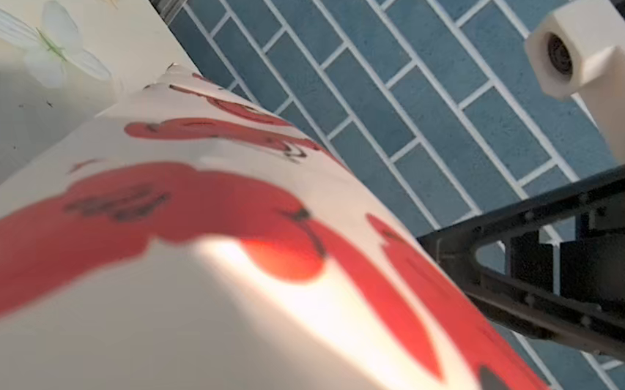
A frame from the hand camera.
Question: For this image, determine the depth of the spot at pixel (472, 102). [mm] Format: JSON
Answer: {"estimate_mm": 549}

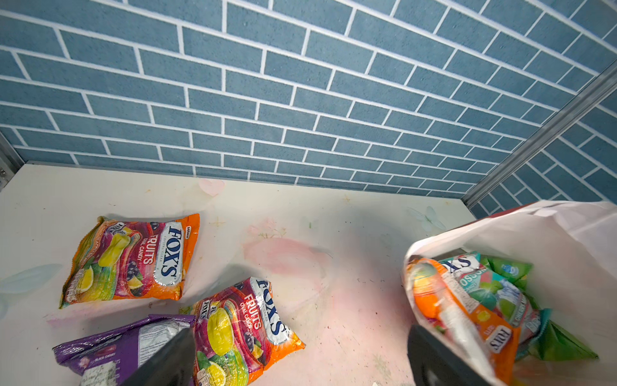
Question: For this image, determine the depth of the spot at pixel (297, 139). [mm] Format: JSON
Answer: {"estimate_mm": 485}

